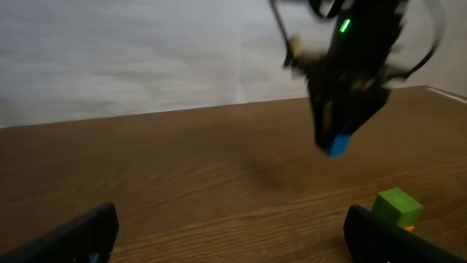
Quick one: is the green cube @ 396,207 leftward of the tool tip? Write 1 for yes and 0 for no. 0
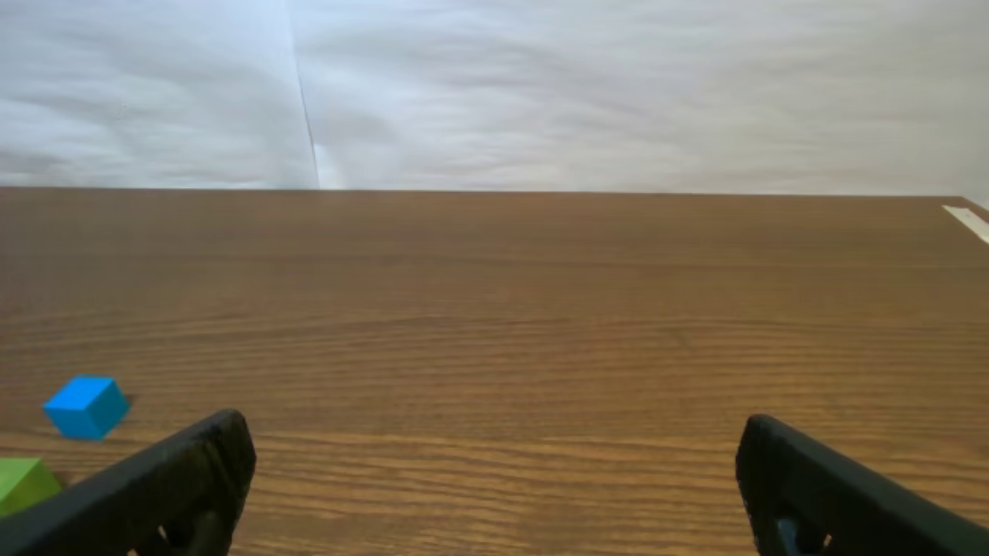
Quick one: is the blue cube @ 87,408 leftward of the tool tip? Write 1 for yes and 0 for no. 1
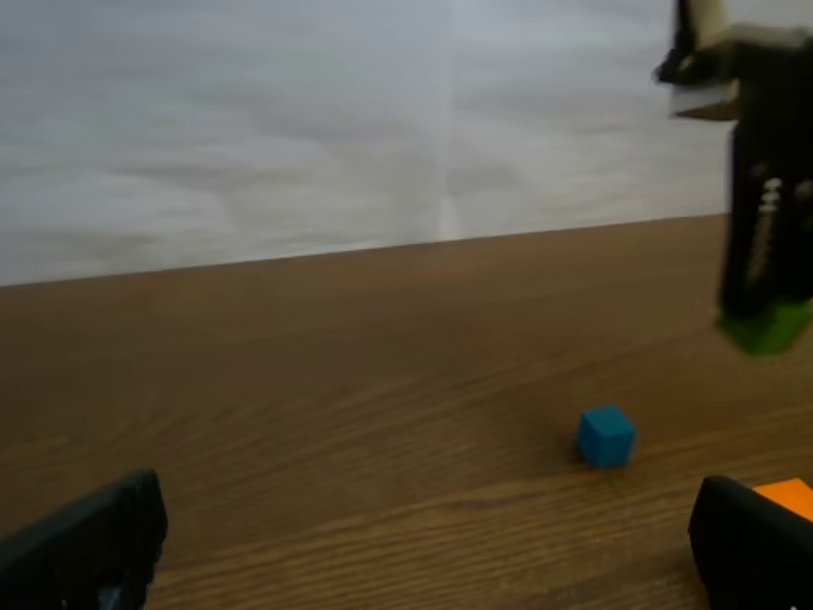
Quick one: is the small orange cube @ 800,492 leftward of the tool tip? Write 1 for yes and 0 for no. 0
